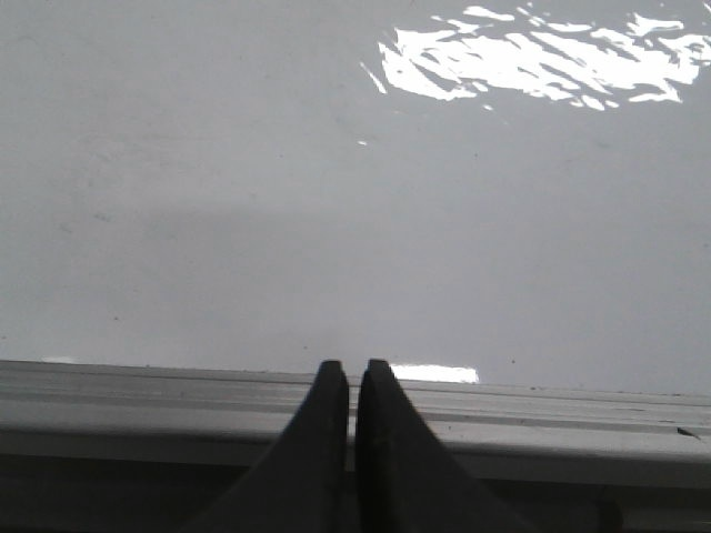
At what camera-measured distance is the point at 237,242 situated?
181 millimetres

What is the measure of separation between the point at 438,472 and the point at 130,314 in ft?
0.419

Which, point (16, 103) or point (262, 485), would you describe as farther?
point (16, 103)

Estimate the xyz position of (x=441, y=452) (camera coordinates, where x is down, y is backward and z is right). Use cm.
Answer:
(3.0, -8.0, 1.2)

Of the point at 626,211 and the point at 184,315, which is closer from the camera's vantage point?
the point at 184,315

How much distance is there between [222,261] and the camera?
17.9 centimetres

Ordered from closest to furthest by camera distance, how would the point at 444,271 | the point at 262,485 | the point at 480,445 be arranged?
the point at 262,485 < the point at 480,445 < the point at 444,271

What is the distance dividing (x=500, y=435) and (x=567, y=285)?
5.6 centimetres

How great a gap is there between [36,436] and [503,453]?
0.431 feet

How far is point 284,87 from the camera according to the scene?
0.195 m

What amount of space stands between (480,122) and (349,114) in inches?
1.88

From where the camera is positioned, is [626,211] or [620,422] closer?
[620,422]

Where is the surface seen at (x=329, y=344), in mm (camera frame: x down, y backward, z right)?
(31, -171, -8)

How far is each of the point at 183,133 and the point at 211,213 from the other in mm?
30

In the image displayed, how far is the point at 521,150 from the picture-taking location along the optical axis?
0.199 meters

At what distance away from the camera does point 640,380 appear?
0.573ft

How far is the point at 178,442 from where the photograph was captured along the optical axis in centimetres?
15.6

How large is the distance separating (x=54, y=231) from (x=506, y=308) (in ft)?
0.488

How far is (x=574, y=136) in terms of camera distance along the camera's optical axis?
0.662 feet

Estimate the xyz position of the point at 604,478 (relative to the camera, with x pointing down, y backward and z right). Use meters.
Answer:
(0.068, -0.161, 0.072)

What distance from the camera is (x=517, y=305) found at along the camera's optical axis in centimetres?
18.2

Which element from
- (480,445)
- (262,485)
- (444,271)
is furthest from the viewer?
(444,271)

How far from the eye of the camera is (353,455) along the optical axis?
10.5cm
